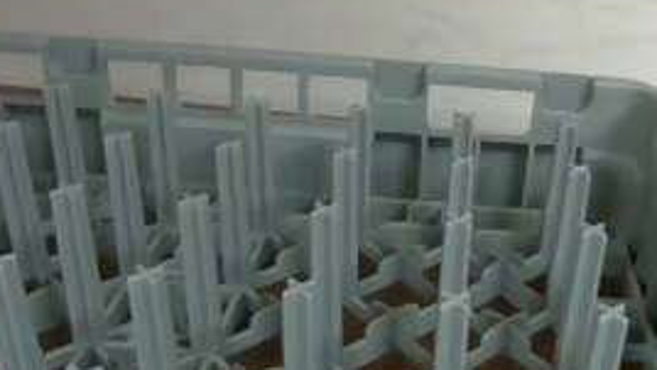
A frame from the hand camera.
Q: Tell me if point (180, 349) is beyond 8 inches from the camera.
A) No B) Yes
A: B) Yes
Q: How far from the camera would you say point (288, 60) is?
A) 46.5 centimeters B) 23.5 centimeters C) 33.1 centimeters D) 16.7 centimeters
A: A) 46.5 centimeters
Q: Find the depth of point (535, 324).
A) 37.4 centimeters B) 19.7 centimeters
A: A) 37.4 centimeters
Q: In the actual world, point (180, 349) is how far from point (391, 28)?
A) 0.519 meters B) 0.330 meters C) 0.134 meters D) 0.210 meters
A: B) 0.330 meters
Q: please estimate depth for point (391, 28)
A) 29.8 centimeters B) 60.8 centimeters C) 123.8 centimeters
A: B) 60.8 centimeters
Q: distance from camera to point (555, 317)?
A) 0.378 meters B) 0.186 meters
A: A) 0.378 meters
